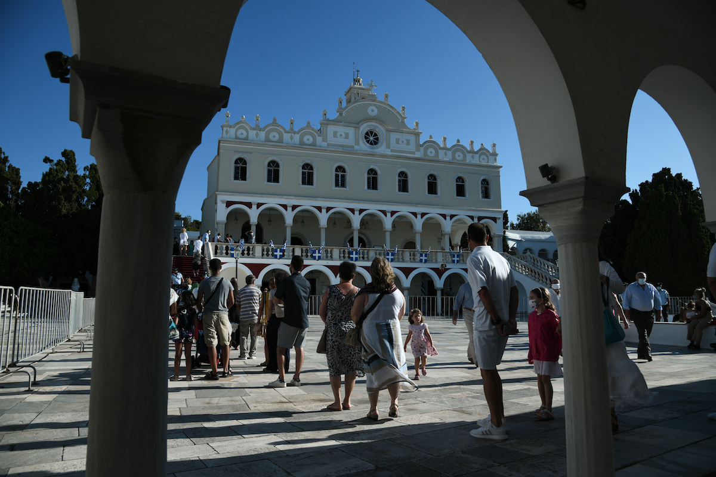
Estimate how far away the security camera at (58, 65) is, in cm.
223.8
